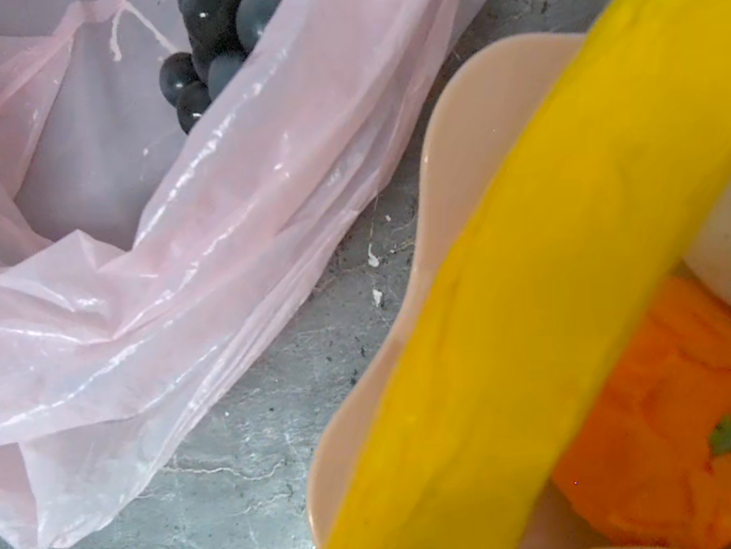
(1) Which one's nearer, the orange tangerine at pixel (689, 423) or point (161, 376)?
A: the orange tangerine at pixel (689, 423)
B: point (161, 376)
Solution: A
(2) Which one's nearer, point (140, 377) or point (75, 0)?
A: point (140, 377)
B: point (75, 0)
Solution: A
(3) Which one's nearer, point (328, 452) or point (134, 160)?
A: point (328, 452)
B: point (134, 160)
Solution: A
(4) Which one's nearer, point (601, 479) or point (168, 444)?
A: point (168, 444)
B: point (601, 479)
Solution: B
